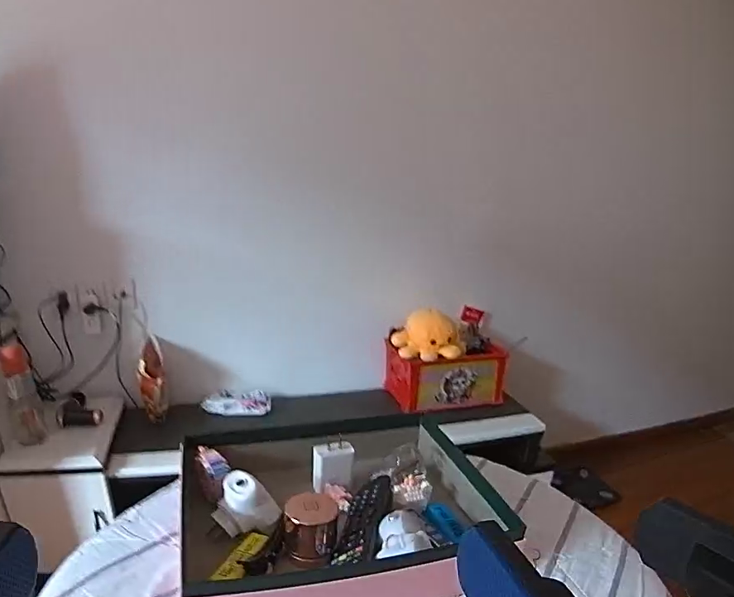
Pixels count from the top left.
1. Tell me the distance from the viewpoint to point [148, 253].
1.33m.
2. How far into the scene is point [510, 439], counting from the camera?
1.34m.
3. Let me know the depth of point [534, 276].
1.72m.
